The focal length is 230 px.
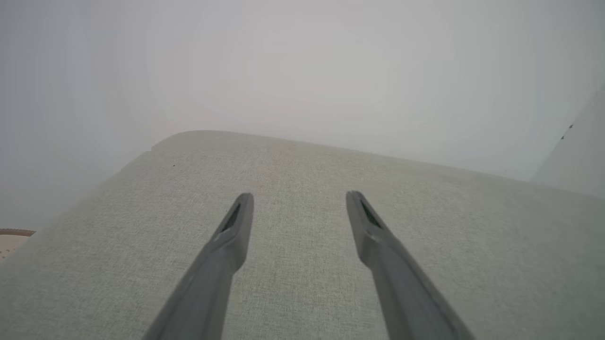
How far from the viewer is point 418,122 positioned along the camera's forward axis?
0.639 metres

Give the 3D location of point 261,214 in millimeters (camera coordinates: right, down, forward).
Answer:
(-50, 65, 290)

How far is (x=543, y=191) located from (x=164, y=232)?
0.692 m

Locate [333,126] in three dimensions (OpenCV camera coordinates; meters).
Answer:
(0.088, -0.099, 0.653)

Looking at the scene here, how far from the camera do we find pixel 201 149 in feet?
1.421

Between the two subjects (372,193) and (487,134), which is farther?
(487,134)

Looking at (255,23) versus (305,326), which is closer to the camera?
(305,326)

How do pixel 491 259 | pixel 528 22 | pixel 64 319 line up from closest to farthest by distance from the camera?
pixel 64 319
pixel 491 259
pixel 528 22

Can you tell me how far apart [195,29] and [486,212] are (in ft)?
2.237

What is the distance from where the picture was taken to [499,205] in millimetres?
370

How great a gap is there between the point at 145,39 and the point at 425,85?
70.1 centimetres

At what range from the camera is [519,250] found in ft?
0.935

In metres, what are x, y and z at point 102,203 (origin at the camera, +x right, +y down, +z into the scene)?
(-0.255, 0.053, 0.292)

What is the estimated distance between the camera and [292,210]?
0.987ft

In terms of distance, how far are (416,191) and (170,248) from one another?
347 millimetres

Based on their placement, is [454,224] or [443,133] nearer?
[454,224]

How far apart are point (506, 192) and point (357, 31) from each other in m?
0.445

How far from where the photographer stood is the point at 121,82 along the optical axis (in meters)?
0.615

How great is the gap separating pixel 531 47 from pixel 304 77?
548 mm

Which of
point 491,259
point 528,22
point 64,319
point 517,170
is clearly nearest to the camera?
point 64,319

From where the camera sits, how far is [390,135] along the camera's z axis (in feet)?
2.168

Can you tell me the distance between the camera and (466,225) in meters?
0.313

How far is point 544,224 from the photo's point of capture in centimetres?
34.6
